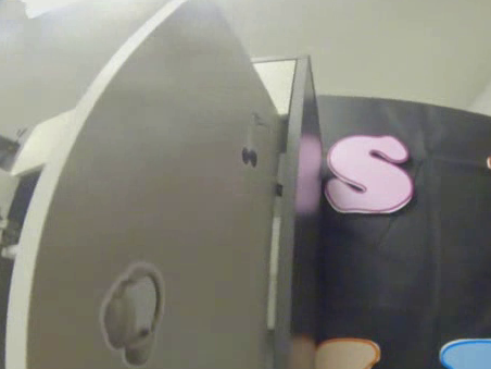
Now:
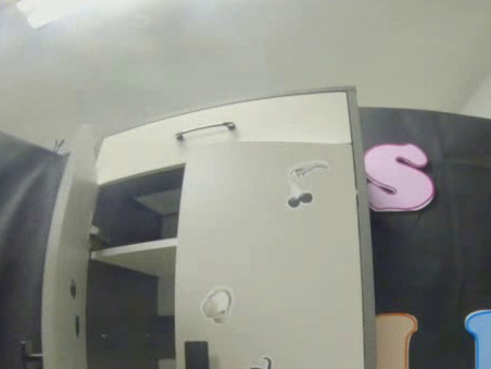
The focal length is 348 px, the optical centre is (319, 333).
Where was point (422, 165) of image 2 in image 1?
[400, 161]
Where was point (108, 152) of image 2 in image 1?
[37, 136]
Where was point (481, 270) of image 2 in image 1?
[465, 289]
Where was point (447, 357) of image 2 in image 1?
out of view
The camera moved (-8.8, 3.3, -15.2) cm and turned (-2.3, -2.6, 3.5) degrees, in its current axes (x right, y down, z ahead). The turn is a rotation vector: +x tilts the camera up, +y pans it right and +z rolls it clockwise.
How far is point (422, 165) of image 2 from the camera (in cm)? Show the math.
In image 1: (400, 161)
Lens distortion: too large to triangulate
Depth by eye ≈ 81.0 cm
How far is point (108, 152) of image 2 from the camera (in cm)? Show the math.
In image 1: (37, 136)
Lens distortion: too large to triangulate
Depth by eye ≈ 54.2 cm
